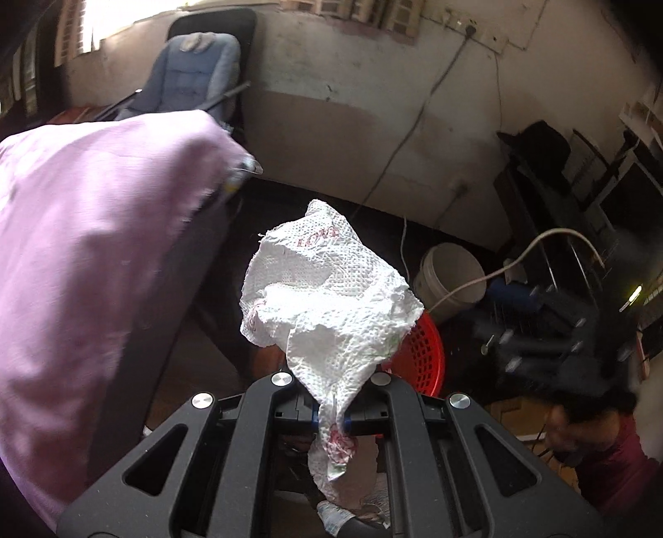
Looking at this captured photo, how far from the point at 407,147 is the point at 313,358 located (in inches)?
37.14

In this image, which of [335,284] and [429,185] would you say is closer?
[335,284]

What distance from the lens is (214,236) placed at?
0.22 m

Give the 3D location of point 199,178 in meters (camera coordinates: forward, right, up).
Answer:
(0.152, -0.092, 0.059)

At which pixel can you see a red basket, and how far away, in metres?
(419, 356), 0.337 metres

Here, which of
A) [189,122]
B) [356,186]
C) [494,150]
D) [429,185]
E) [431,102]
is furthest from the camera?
[356,186]

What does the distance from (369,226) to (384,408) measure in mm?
1095

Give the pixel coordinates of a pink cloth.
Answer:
[95,257]

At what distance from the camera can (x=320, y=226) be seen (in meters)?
0.11

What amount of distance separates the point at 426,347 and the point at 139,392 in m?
0.34

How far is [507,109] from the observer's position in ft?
1.97

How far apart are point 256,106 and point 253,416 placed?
102.3 centimetres

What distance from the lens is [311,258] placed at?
103 mm

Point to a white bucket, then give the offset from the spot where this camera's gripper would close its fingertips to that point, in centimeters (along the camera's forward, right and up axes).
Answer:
(452,282), offset (83.6, 49.5, -3.6)

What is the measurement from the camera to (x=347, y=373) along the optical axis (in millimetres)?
78

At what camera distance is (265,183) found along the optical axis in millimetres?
1113

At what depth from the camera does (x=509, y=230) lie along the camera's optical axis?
1029 mm

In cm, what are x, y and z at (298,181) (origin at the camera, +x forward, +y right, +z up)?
(107.7, -15.0, 36.8)

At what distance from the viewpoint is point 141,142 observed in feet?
0.43

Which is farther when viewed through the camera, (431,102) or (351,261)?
(431,102)

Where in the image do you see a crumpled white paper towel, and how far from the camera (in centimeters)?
[327, 290], 9.8 centimeters
